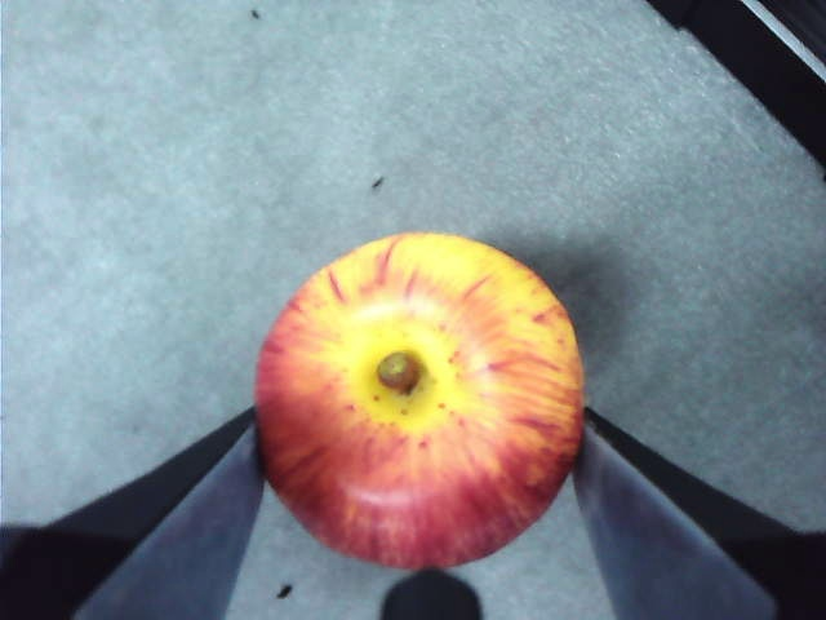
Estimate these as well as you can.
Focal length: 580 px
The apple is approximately 6 cm in width.
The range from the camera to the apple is 11 cm.
